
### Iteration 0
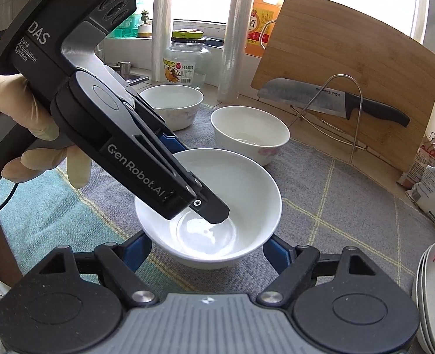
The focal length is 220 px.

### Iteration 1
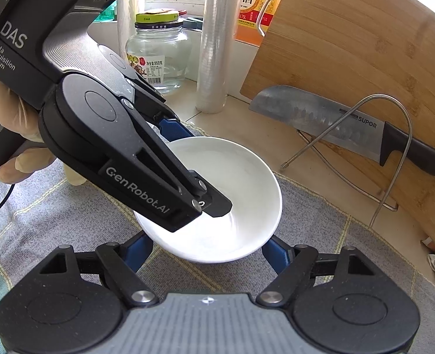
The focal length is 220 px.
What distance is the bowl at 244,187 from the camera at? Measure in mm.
175
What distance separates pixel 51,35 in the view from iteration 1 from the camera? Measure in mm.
58
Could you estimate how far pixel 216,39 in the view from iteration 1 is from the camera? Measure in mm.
253
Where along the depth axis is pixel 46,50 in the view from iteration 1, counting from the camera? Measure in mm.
57
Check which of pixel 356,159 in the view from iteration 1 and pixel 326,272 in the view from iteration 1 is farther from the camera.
pixel 356,159 in the view from iteration 1
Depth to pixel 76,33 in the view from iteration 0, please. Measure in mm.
76
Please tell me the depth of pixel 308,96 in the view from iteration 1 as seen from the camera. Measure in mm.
225
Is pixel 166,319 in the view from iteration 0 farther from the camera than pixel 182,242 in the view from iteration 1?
No
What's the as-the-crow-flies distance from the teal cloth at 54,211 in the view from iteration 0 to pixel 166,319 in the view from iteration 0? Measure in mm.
243
